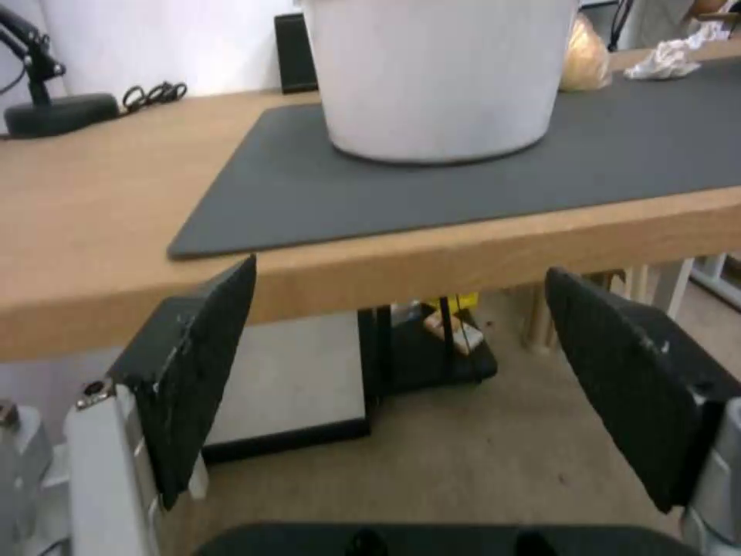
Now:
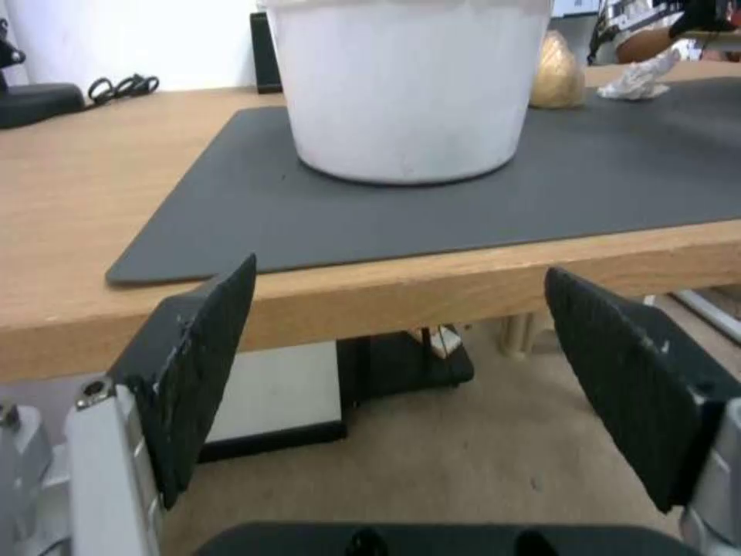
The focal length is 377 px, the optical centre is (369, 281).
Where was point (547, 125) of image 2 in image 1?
[576, 105]
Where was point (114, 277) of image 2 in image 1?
[174, 251]
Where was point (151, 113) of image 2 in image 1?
[183, 116]
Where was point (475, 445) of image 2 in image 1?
[499, 440]
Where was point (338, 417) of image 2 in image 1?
[362, 414]
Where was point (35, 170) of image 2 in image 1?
[84, 169]
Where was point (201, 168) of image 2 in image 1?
[239, 159]
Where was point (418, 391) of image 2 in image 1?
[441, 388]
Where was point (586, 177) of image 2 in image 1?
[620, 149]
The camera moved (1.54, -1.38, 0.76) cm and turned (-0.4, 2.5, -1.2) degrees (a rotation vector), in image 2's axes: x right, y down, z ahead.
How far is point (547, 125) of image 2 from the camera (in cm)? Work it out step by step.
In image 1: (576, 105)
Lens distortion: small, but non-square pixels can throw off triangulation
Depth ≈ 38.4 cm
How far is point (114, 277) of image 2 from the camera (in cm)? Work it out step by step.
In image 1: (174, 251)
Lens distortion: small
Without the rotation = (174, 251) rotated by (0.4, -2.5, 1.2) degrees = (153, 243)
Disparity in x = 153 - 114 = 39 px
Pixels from centre = 153 - 369 = -216 px
Depth = (focal length × move right - pixels from centre × move ahead) / disparity = (377 × 1.54 - (-216) × 0.76) / 39 = (580.58 - (-164.16)) / 39 = 744.74 / 39 = 19.1 cm
